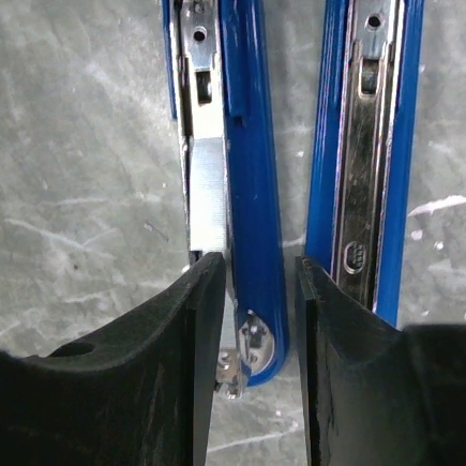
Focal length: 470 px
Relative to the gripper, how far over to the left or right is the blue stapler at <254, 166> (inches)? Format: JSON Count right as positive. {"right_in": -0.1}
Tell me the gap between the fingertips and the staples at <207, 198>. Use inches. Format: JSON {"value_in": 1.1}
